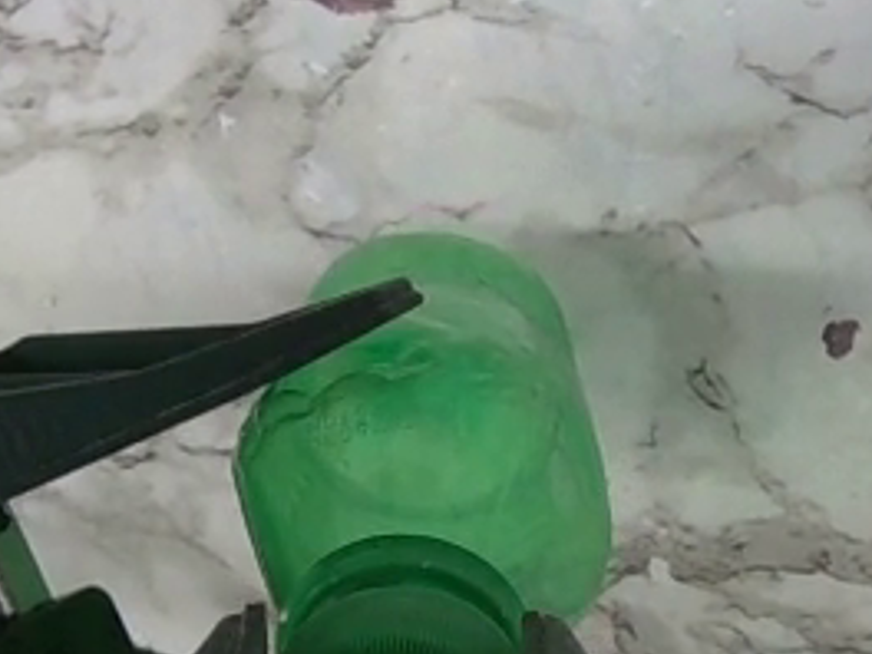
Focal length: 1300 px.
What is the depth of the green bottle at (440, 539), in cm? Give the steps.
Real size ~ 5.3 cm
Opposite edges: (263, 563), (610, 518)
Size in the image = sqrt((610 - 263)**2 + (563 - 518)**2) = 350 px
Depth = focal length * real size / size in the image = 1300 * 5.3 / 350 = 19.7 cm
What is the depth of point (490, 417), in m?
0.19
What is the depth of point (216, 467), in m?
0.39
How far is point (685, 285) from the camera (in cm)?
30.3
